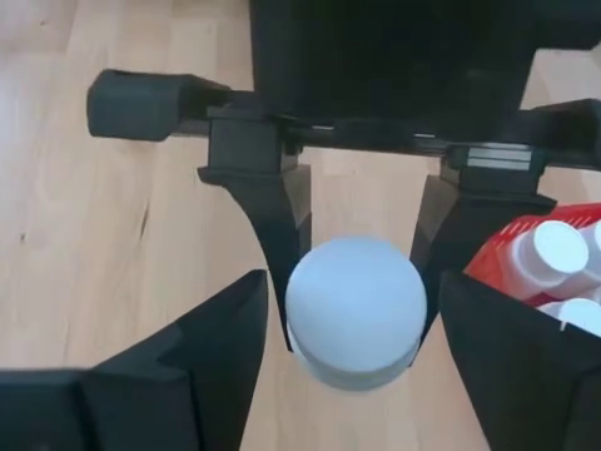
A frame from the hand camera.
Was the camera aimed too far left to have the red perforated plastic basket located at (581, 214) centred?
A: yes
B: no
Answer: A
Suppose you stand behind the camera facing the same way. Which shoulder, left or right, is the red perforated plastic basket located at (581, 214) closer to?
A: left
B: right
Answer: B
